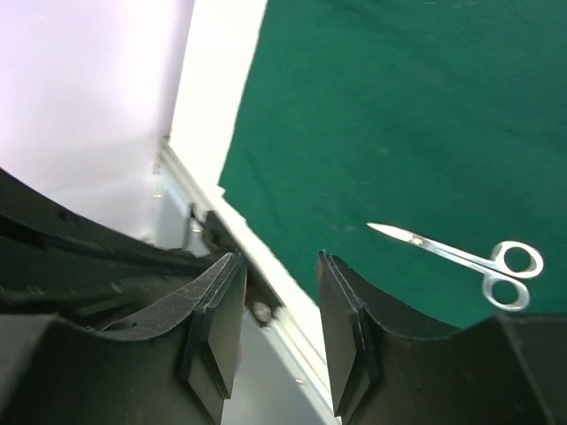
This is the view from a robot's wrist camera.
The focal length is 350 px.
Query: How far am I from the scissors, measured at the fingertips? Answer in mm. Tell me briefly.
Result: Looks like 202mm.
